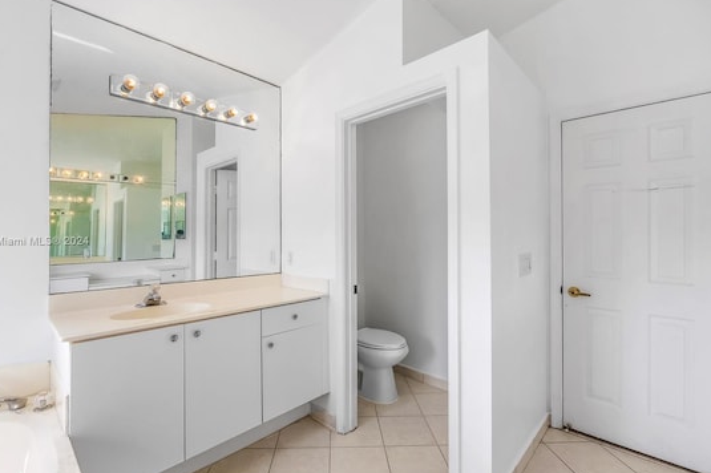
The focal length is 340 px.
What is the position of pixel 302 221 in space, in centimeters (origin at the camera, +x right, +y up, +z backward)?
(-38, 10, -237)

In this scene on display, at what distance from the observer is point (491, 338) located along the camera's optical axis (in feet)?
4.92

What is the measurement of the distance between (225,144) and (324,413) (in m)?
1.95

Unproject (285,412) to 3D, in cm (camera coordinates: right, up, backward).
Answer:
(-42, -104, -199)

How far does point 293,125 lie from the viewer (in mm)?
2503

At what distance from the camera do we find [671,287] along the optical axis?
1859 millimetres

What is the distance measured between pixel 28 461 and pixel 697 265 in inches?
120

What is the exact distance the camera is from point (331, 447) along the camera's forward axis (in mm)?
1978

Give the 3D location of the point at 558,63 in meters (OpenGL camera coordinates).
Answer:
(1.28, 1.09, -2.23)

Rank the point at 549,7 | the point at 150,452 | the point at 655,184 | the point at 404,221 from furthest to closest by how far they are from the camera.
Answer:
the point at 404,221, the point at 549,7, the point at 655,184, the point at 150,452

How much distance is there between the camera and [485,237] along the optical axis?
4.97ft

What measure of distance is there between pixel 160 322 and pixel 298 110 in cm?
167

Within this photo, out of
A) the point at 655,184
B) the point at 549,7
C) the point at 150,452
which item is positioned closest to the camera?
the point at 150,452

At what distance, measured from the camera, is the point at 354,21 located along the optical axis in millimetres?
2103

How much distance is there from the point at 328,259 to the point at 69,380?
1361 mm

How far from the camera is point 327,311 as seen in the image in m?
2.21

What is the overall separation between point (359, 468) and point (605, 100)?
249cm

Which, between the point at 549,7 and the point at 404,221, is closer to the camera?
the point at 549,7

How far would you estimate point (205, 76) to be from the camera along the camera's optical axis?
7.44 ft

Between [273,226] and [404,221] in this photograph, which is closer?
[273,226]

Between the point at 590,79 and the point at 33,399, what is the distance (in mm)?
3372

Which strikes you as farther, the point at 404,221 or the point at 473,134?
the point at 404,221

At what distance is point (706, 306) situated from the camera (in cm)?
176
